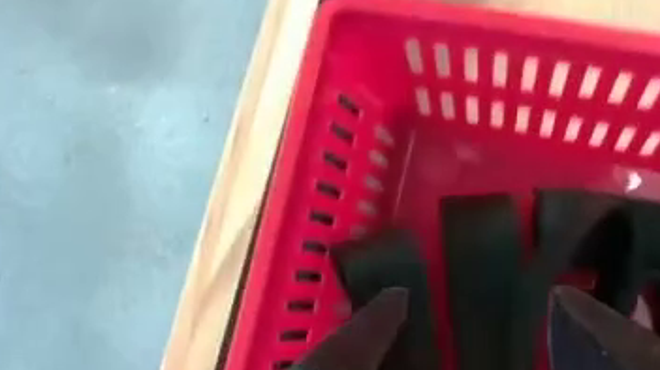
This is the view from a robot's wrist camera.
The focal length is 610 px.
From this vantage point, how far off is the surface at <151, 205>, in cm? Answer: 119.5 centimeters
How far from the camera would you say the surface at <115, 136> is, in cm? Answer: 124.2 centimeters
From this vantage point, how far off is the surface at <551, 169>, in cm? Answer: 16.5 centimeters
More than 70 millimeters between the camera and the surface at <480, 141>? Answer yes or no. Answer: yes
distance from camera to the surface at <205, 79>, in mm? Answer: 1209 millimeters
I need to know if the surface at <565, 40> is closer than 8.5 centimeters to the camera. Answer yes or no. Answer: no
